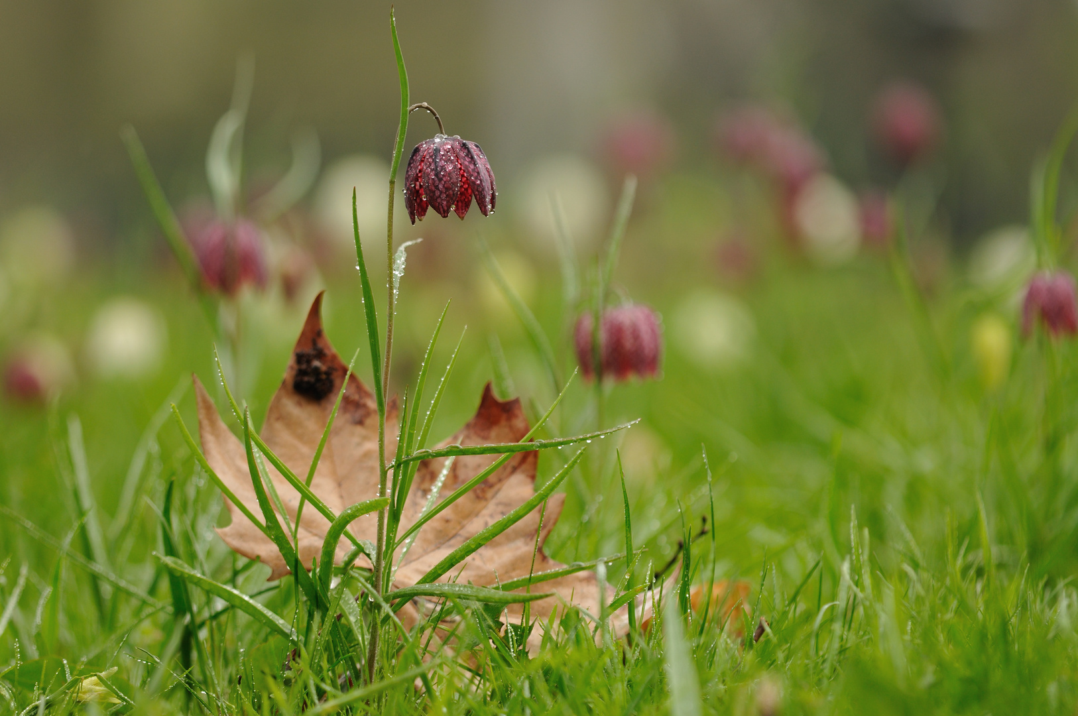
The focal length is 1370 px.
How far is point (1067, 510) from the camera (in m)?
0.691
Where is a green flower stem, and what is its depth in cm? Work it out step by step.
Pixel: (388, 353)
Opposite edges: (372, 681), (394, 18)
Size in the image = √((394 − 372)² + (681 − 18)²) = 663 px
Actual size ≈ 23.5 cm
Depth = focal length × actual size ÷ size in the image = 1370 × 23.5 ÷ 663 = 48.6 cm
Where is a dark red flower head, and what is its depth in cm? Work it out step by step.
Pixel: (447, 178)
Opposite edges: (404, 179), (492, 177)
Size in the image = √((492 − 404)² + (179 − 177)²) = 88 px
Actual size ≈ 3.2 cm
Depth = focal length × actual size ÷ size in the image = 1370 × 3.2 ÷ 88 = 49.8 cm
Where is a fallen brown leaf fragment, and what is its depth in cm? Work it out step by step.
Pixel: (362, 482)
Opposite edges: (197, 398), (621, 614)
Size in the image = √((621 − 197)² + (614 − 398)²) = 476 px
Actual size ≈ 19.4 cm
Depth = focal length × actual size ÷ size in the image = 1370 × 19.4 ÷ 476 = 55.8 cm
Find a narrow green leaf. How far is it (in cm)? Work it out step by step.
Pixel: (511, 445)
Opposite edges: (390, 465), (638, 421)
Size in the image = √((638 − 390)² + (465 − 421)²) = 252 px
Actual size ≈ 8.8 cm
Depth = focal length × actual size ÷ size in the image = 1370 × 8.8 ÷ 252 = 47.8 cm
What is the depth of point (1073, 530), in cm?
66.3
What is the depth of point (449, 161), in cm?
49.6
